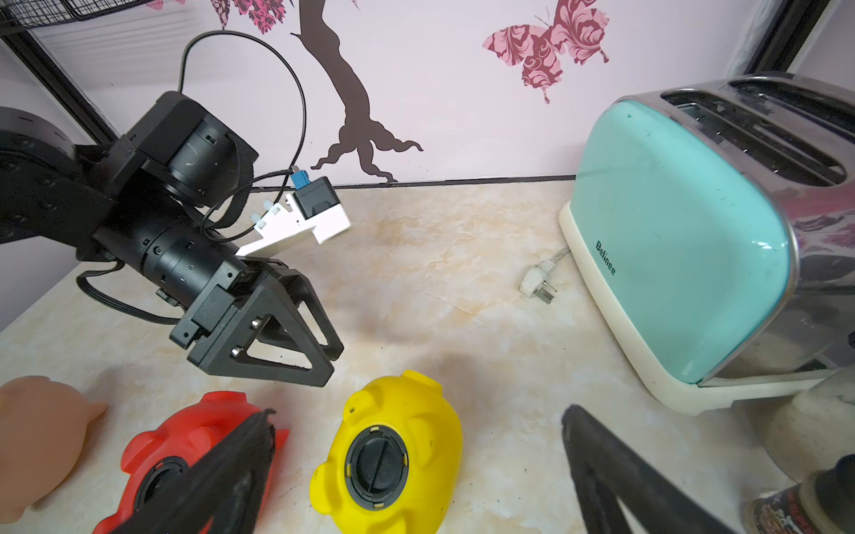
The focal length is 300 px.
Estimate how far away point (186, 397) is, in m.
0.374
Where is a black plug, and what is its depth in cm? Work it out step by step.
Location: (375, 466)
Endpoints: (345, 468), (408, 468)
Span in pixels = 408 - 345 = 63 px
Physical span ≈ 4.5 cm
Distance from the camera = focal length · physical span / span in pixels = 300 · 4.5 / 63 = 21.4 cm
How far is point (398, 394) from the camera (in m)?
0.236
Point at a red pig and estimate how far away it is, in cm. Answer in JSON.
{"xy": [194, 421], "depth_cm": 25.0}
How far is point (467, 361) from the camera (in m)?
0.348
